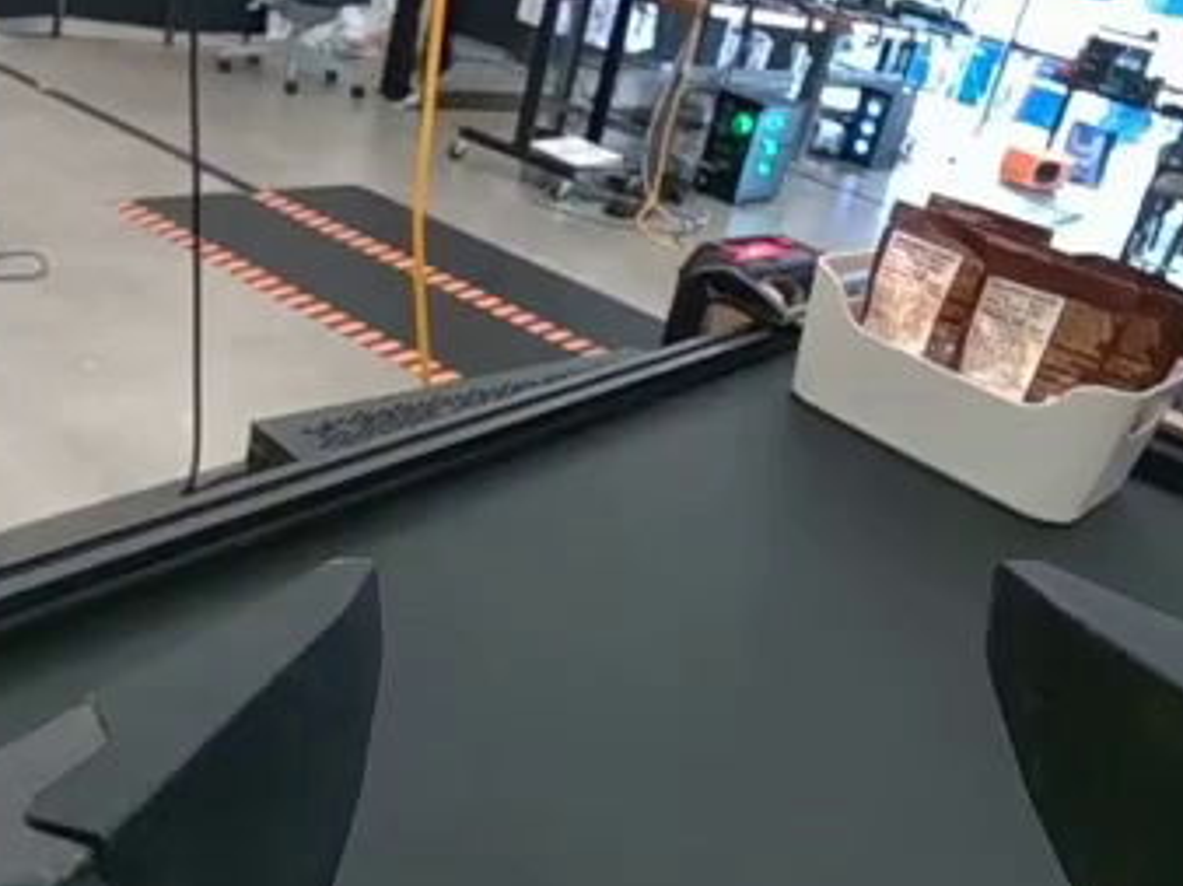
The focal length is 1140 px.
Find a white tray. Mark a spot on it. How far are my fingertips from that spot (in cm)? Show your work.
Where the fingertips would meet: pixel (681, 631), depth ~ 11.0 cm
White tray: pixel (1044, 457), depth ~ 57.7 cm
Forward = object depth - fingertip depth = 57.7 - 11.0 = 46.7 cm
Right of the fingertips ~ 22.9 cm
Down from the fingertips ~ -0.7 cm
Straight-line distance = sqrt(forward**2 + right**2 + down**2) = sqrt(46.7**2 + 22.9**2 + (-0.7)**2) = 52.0 cm
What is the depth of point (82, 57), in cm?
483.1
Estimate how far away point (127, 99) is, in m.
4.41
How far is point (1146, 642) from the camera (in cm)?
8.4
